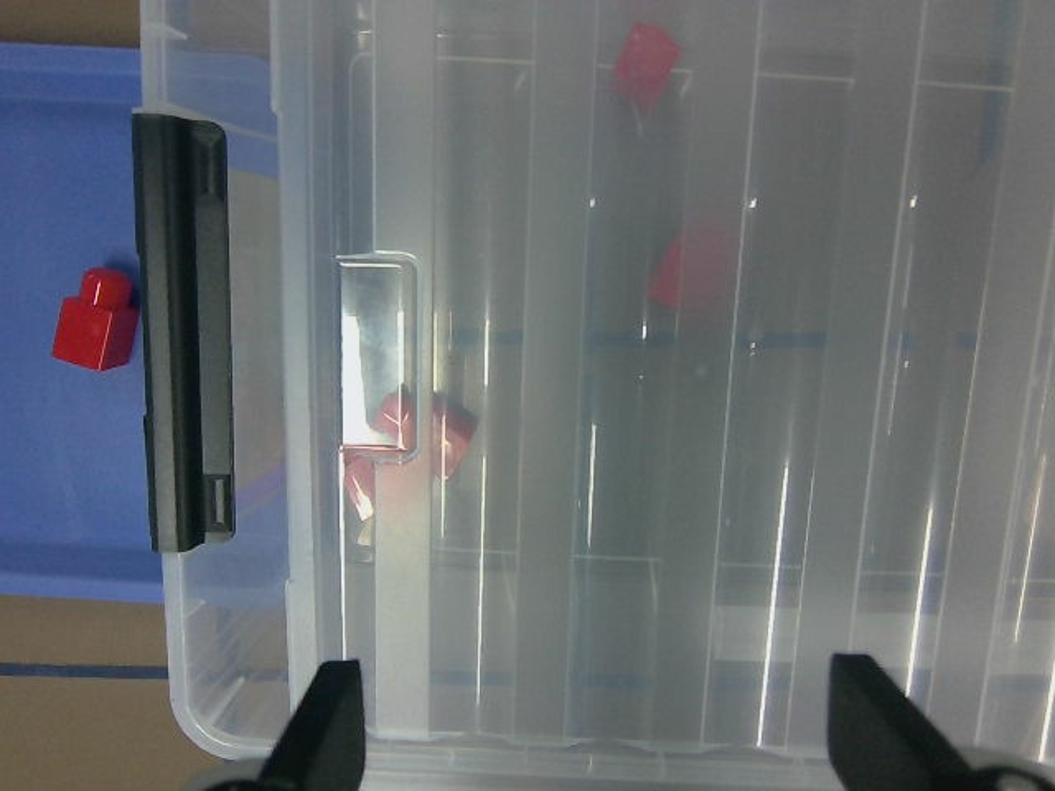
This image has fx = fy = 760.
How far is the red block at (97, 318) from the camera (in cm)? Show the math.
Real size ≈ 6.0 cm
Edges: (87, 366), (109, 269)
Apparent size = √((109 - 87)² + (366 - 269)²) = 99 px
Depth = focal length · real size / apparent size = 760 · 6.0 / 99 = 46.1 cm
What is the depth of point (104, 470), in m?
0.496
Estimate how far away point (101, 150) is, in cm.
45.8
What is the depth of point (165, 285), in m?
0.299
